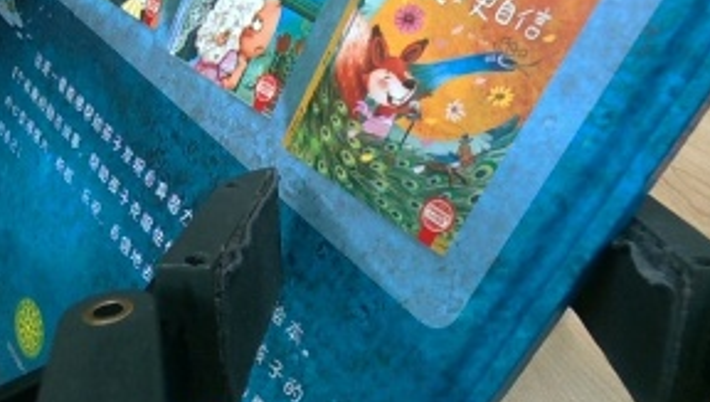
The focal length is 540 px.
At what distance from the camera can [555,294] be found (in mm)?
72

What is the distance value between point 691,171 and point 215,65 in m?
0.238

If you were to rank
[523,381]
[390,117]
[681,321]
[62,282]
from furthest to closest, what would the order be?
[523,381]
[62,282]
[390,117]
[681,321]

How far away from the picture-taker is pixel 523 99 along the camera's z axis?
0.236ft

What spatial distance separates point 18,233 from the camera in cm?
17.8

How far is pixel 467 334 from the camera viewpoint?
0.257 feet

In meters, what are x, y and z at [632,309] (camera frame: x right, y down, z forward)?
(0.038, 0.015, 0.072)

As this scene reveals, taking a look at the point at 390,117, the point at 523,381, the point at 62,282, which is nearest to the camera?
the point at 390,117

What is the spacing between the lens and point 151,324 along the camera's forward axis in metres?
0.062

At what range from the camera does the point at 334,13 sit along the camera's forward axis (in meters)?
0.090

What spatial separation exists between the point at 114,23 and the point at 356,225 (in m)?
0.100

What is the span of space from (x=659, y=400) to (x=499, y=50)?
51 millimetres

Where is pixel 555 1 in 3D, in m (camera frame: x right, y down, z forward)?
(0.027, -0.027, 0.069)

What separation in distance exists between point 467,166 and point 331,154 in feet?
0.082

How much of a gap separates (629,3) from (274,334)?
7.8 cm

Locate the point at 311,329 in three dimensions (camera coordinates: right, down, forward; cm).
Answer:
(-0.7, 2.2, 9.5)

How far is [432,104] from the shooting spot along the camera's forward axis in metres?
0.080

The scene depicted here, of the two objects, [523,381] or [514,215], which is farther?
[523,381]

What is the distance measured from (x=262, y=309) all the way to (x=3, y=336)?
0.496 ft

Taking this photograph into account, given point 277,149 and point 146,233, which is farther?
point 146,233

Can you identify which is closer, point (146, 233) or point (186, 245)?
point (186, 245)

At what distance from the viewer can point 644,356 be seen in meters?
0.071

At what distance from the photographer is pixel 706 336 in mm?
66
